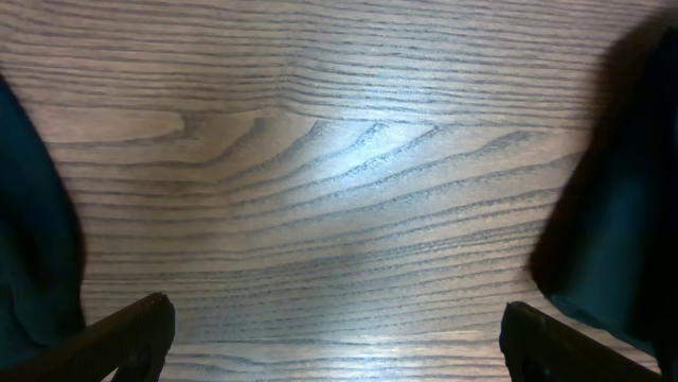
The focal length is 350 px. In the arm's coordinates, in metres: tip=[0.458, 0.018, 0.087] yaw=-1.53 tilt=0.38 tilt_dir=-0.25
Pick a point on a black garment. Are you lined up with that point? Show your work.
Black garment: at (40, 313)
Where the gripper would land: (318, 238)
Offset right in the image ≈ -0.124 m
Offset up in the image ≈ -0.028 m
Image right, in the arm's axes = (cos(yaw), sin(yaw)) = (cos(-1.53), sin(-1.53)) = (0.041, -0.999)
Image up, in the arm's axes = (-sin(yaw), cos(yaw)) = (0.999, 0.041)
Move = offset right · image right + offset up · image up = -0.124 · (0.041, -0.999) + (-0.028) · (0.999, 0.041) = (-0.033, 0.123) m
New position = tip + move = (0.458, 0.018) + (-0.033, 0.123) = (0.425, 0.141) m
Length of the move = √((-0.033)² + 0.123²) = 0.127 m
Lined up (within 0.02 m)? 0.127 ≥ 0.02, so no
